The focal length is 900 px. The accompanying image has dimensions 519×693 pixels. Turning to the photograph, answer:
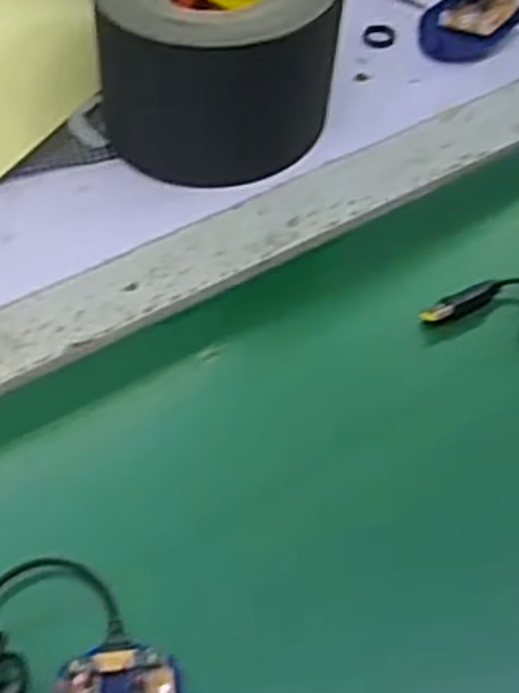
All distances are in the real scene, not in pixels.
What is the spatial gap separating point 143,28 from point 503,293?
25.3cm

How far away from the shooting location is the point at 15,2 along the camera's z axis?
21.75 inches

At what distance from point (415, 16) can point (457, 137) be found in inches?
5.84

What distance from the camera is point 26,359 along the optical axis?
1.563 feet

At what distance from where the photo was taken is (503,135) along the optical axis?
2.031 feet

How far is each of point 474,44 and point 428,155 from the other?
13.7 centimetres

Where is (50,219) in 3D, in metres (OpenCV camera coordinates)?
(-0.129, -0.078, 0.549)

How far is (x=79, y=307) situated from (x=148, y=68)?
148 millimetres

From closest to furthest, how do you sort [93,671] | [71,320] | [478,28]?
1. [93,671]
2. [71,320]
3. [478,28]

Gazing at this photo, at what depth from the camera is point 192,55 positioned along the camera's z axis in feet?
1.676

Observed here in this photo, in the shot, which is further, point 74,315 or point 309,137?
point 309,137

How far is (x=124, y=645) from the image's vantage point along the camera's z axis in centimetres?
37.7

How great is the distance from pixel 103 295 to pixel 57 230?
0.063 m

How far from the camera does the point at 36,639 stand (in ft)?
1.235

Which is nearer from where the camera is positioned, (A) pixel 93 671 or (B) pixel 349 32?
(A) pixel 93 671

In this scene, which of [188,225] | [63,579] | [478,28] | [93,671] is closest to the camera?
[93,671]

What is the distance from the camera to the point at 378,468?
0.547 m

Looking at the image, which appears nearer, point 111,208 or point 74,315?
point 74,315

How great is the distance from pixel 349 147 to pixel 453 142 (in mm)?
71

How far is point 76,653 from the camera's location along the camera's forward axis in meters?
0.376

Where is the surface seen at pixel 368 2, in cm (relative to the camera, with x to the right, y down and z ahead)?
(8.6, -27.3, 72.0)

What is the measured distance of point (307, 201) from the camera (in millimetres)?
562

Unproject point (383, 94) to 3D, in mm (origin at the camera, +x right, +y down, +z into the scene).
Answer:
(87, -178, 641)
